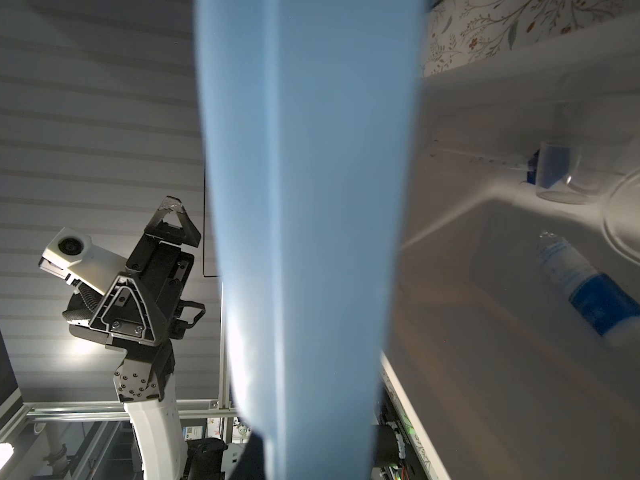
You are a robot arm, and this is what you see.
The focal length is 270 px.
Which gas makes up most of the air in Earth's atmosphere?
Nitrogen
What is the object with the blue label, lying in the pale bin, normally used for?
Holding liquid
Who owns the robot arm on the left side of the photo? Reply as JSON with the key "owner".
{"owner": "can't tell from the photo"}
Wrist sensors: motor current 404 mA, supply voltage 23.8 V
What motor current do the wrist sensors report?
404 mA
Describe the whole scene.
A blurry light-blue object fills the middle of the view, very close to the camera. To its left is a white and black robot arm in front of a grey, striped surface, and to its right is a pale bin holding a bottle and some clear items. A bit of floral-patterned material shows at the top right.
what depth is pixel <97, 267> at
290 millimeters
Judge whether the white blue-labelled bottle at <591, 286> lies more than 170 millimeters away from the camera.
yes
